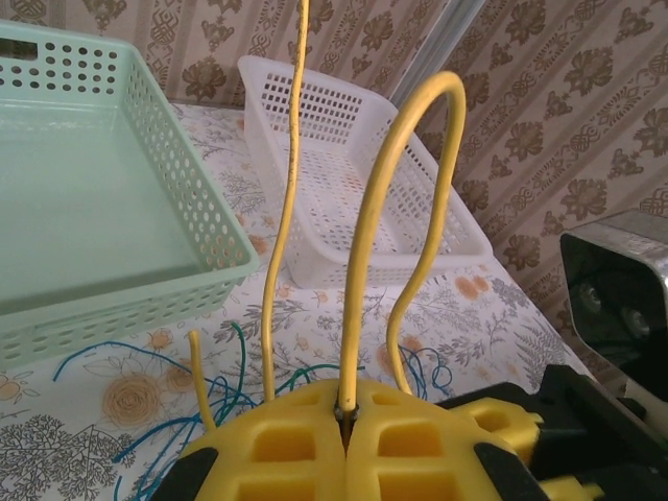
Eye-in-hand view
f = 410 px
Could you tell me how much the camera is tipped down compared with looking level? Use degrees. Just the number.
40
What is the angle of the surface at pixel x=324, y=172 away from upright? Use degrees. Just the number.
89
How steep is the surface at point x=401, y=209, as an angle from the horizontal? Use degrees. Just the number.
79
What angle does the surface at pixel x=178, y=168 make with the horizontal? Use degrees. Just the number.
86
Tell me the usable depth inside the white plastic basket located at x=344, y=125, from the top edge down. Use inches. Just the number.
4
